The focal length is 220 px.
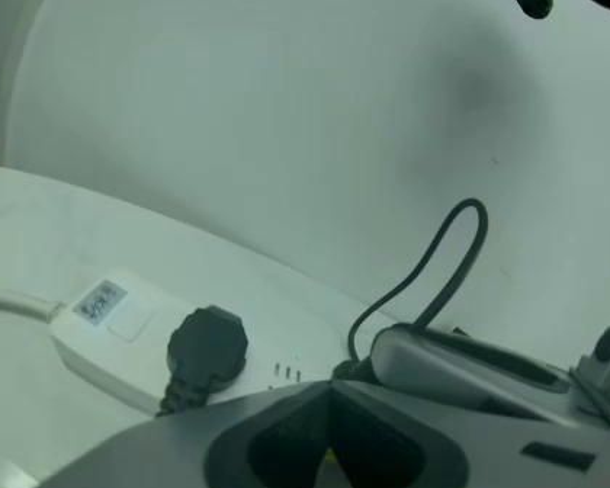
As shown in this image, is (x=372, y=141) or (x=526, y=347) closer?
(x=372, y=141)

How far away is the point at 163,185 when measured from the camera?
253 mm

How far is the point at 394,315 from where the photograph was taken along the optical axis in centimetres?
28.6

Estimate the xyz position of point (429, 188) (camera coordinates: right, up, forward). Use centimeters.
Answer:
(13.0, 6.3, 21.1)

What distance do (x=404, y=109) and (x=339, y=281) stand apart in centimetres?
20.6

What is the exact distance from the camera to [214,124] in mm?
219

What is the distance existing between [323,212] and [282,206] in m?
0.046

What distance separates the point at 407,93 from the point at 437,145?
0.059m

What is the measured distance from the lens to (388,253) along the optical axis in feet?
0.825

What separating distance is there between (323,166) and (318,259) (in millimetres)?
109

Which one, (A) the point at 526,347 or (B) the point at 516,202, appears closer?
(B) the point at 516,202

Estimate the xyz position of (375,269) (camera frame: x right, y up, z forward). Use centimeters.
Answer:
(8.8, -3.1, 26.2)

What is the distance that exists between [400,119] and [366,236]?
127 millimetres

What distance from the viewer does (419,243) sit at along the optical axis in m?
0.241

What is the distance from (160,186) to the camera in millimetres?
255

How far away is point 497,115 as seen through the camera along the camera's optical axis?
17.0cm

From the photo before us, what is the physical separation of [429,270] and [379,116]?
0.190m

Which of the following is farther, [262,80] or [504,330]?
[504,330]

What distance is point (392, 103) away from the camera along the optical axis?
0.185 metres

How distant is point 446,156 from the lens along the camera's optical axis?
19.5cm

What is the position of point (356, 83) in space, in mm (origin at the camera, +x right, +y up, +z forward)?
(45, 153, 184)
